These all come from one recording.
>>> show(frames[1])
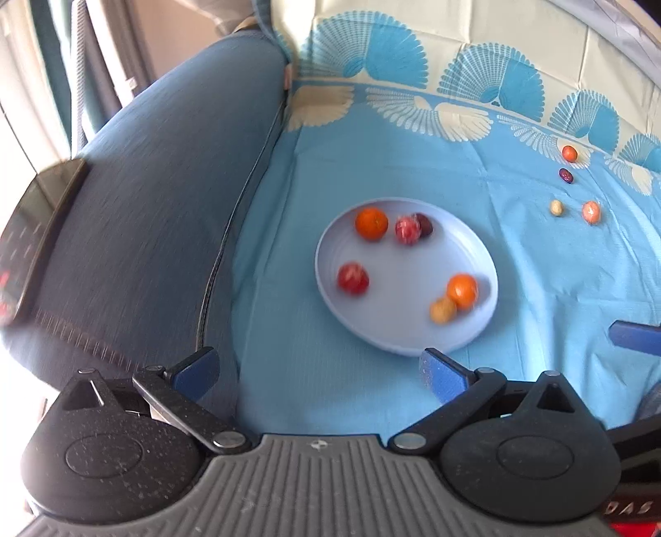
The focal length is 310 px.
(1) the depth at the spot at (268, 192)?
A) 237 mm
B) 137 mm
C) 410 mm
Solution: C
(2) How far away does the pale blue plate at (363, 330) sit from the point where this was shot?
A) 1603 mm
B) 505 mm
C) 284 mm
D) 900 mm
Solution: C
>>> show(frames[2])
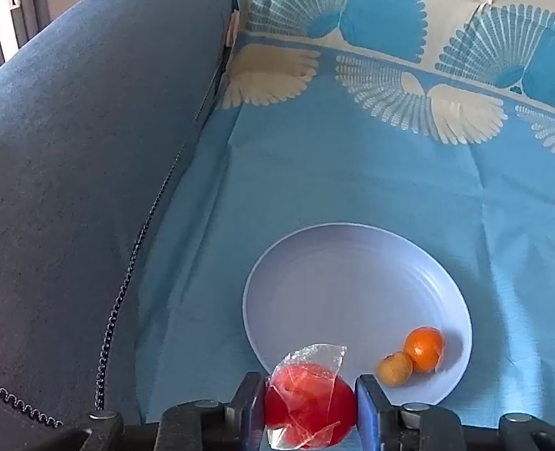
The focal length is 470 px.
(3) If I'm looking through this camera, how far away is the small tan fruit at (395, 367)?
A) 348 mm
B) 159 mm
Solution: A
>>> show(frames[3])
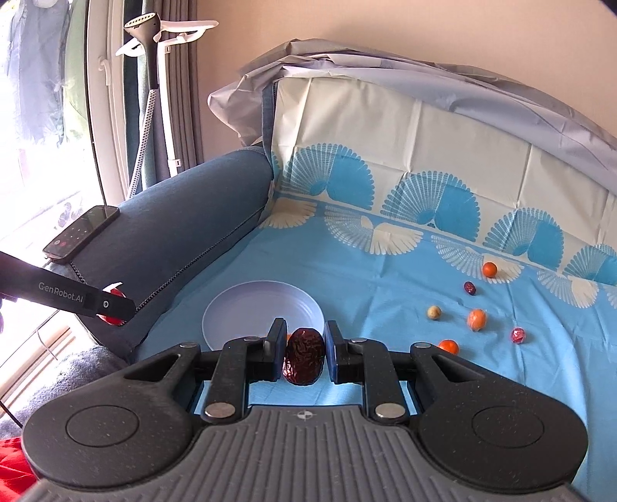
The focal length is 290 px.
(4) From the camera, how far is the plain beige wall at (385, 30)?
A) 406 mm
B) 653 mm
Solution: B
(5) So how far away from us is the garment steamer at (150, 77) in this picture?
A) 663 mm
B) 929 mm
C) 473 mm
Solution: A
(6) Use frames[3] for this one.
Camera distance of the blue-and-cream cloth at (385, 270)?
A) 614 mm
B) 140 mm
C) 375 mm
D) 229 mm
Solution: A
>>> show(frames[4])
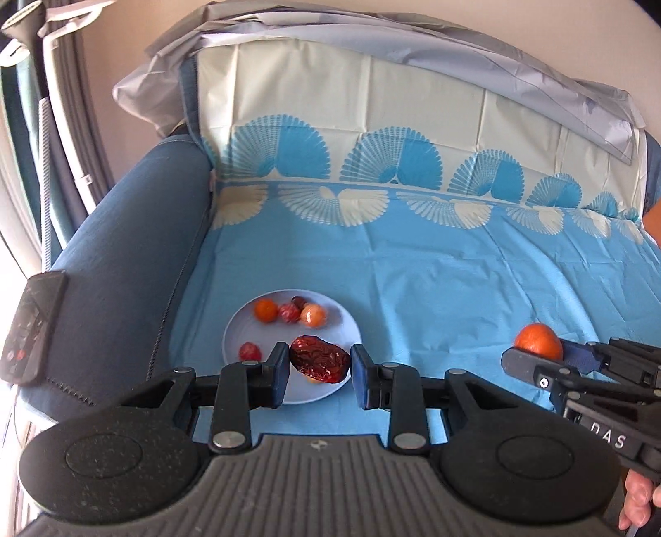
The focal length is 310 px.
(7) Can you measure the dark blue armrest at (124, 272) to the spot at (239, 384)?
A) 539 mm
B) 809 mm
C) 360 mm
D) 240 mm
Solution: C
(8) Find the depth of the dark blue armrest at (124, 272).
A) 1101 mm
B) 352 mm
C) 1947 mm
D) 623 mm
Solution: B
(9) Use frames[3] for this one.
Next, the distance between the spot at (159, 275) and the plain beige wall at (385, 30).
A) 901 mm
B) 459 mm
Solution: A
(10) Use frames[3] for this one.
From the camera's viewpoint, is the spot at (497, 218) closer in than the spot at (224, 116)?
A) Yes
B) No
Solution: A
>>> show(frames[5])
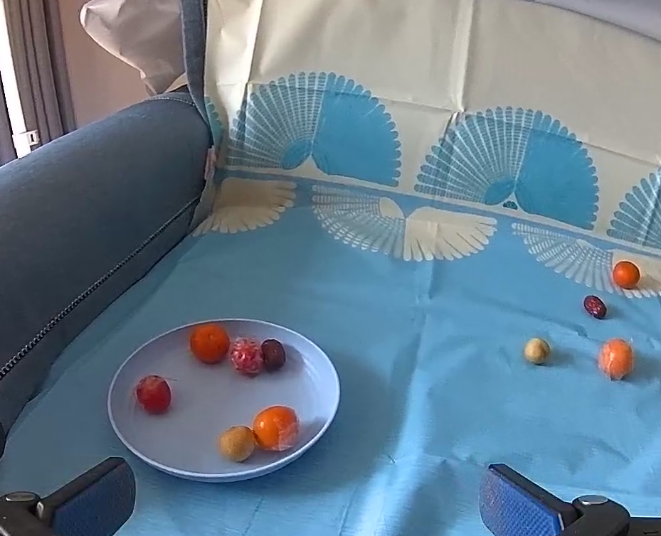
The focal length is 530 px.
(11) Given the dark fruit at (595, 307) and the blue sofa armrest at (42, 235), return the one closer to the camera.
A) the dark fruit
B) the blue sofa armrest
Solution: B
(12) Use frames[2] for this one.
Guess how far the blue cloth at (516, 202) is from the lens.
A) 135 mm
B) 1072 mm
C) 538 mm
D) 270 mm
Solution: C
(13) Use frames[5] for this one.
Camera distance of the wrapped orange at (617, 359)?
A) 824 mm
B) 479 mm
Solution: B
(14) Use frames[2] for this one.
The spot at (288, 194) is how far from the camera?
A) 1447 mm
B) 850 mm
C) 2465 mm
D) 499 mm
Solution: D
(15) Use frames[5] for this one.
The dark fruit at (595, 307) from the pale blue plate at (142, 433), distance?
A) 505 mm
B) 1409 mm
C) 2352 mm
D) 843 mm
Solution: A
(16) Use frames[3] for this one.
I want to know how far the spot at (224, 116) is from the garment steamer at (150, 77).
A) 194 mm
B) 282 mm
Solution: B
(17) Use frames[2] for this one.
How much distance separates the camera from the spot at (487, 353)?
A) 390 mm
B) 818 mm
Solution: A
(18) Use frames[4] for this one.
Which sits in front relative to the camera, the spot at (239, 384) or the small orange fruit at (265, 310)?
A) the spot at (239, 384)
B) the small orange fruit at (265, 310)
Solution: A
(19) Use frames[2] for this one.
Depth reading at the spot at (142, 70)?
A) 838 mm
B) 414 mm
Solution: B
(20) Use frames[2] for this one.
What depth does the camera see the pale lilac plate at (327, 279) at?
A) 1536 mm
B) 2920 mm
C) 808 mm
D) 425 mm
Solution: D
